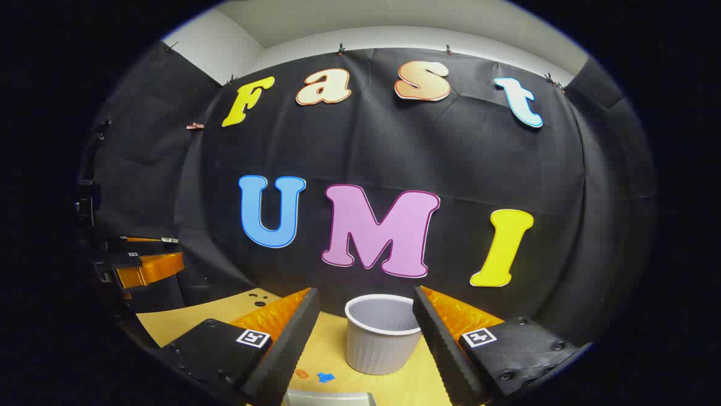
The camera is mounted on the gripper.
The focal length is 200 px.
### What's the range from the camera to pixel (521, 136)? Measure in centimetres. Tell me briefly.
Measured from the camera, pixel (521, 136) is 45.4 centimetres away.

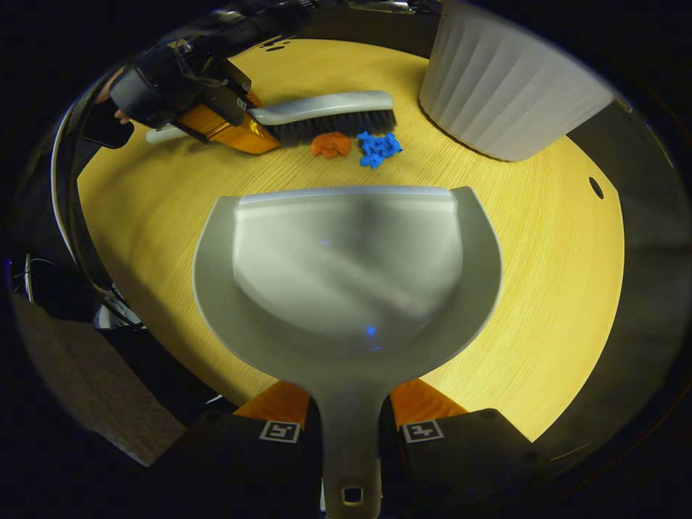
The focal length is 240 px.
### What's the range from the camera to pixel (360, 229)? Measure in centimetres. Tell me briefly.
Measured from the camera, pixel (360, 229) is 17.7 centimetres away.

